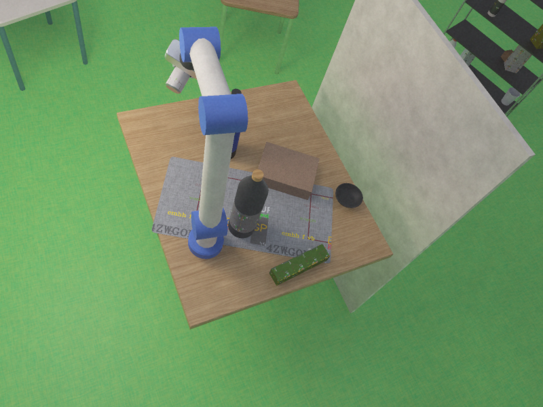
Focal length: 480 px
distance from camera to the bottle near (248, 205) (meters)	1.3
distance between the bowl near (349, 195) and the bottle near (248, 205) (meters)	0.5
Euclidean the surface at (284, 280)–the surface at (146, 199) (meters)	0.5
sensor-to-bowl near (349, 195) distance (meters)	1.7
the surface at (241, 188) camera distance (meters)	1.3
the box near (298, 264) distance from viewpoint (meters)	1.5
